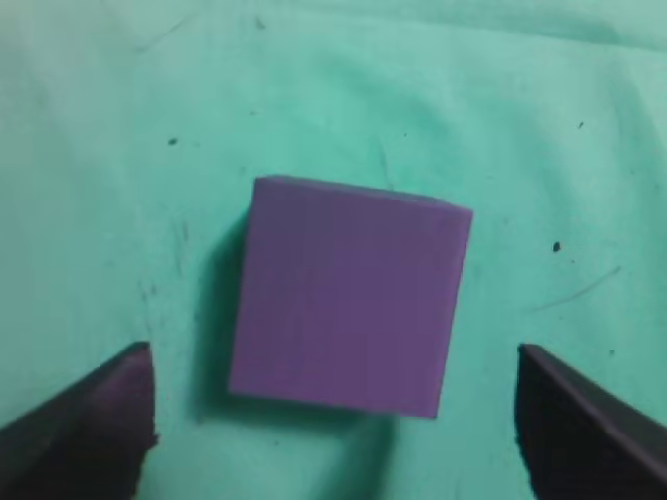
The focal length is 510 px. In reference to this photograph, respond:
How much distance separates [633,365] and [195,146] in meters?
0.173

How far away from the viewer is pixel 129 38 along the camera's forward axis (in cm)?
17.2

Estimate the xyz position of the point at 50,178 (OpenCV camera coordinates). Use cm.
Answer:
(-9.8, -1.8, 17.6)

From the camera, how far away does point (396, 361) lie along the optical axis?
0.424ft

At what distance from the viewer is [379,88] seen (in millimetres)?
174

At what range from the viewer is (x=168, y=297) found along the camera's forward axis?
0.181m

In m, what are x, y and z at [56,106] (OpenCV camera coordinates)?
(-0.094, -0.042, 0.174)

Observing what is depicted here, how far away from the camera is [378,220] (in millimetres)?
126

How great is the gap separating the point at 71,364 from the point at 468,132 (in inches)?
6.34

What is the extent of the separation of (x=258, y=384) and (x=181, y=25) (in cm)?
12.0

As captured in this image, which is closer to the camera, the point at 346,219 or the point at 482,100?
the point at 346,219

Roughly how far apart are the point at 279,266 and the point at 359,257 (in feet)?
0.065

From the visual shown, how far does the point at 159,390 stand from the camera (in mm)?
184

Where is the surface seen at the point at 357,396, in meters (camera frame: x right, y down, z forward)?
(0.006, 0.042, 0.130)

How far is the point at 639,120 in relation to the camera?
175mm

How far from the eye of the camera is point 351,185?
0.171m

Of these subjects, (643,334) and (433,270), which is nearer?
(433,270)

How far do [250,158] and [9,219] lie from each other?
3.37 inches

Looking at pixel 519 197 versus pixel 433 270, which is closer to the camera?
pixel 433 270

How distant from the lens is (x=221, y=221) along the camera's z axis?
17.8 centimetres

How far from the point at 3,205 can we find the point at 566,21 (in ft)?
0.658
